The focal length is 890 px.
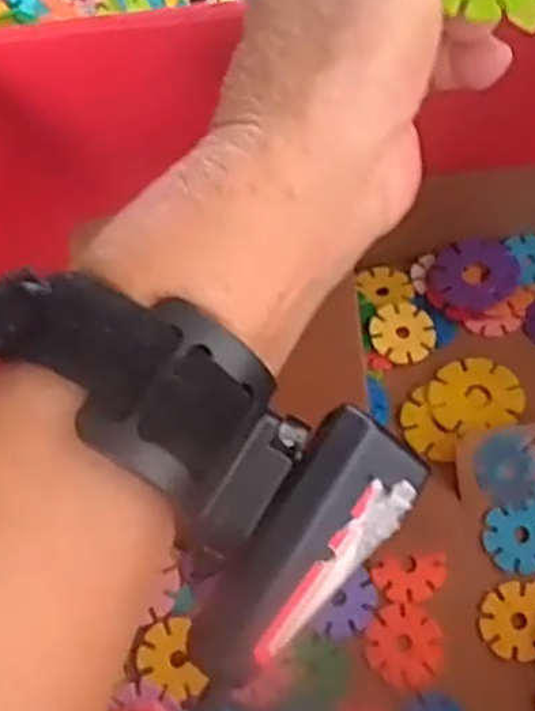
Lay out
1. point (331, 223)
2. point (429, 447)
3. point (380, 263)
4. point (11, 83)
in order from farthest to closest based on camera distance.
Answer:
1. point (380, 263)
2. point (429, 447)
3. point (11, 83)
4. point (331, 223)

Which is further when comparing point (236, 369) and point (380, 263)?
point (380, 263)

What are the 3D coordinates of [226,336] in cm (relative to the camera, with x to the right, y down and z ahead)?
(-0.8, -0.4, 19.2)

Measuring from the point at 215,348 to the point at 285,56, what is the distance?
6.7 cm

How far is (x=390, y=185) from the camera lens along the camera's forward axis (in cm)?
21.6

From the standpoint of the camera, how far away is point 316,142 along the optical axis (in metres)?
0.195

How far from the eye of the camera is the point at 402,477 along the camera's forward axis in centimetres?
21.8

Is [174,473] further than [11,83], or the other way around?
[11,83]

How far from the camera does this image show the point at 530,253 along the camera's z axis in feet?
1.449

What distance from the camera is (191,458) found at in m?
0.185

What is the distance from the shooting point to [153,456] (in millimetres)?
181

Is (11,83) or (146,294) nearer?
(146,294)

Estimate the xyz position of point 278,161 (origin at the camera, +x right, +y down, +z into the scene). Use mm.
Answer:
(3, -42, 193)

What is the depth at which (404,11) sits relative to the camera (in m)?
0.199

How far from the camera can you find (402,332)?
428 mm

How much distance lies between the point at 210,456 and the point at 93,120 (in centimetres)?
20.6

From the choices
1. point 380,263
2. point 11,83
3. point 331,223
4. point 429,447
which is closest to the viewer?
point 331,223

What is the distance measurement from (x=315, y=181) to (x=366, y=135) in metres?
0.018

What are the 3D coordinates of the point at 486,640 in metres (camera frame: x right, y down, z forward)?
(0.091, 0.119, 0.362)

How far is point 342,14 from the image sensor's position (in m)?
0.195

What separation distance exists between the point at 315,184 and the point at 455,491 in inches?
8.58

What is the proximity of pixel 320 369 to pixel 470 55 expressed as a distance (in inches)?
6.61

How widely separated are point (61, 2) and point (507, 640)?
0.419 metres
